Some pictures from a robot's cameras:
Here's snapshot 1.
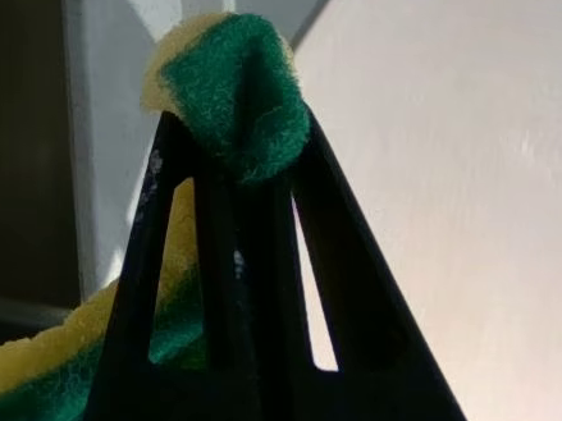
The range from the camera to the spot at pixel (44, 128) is 60.7 centimeters.
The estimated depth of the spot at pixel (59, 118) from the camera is 60.3 centimeters.
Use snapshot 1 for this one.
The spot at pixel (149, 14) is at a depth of 67.9 centimeters.
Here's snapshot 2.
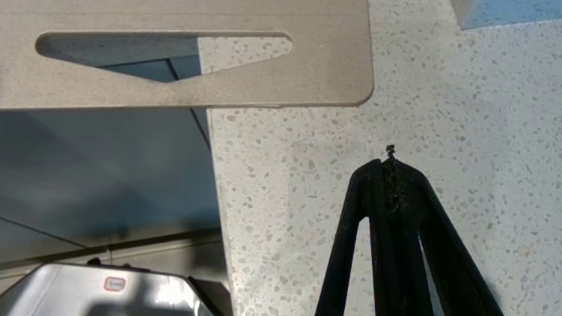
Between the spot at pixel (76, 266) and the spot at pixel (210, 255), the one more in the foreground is the spot at pixel (76, 266).
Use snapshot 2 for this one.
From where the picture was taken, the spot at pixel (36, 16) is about 32.0 centimeters away.
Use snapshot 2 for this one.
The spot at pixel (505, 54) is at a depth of 30.9 centimeters.
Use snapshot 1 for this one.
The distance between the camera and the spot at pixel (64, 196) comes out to 61.4 centimeters.
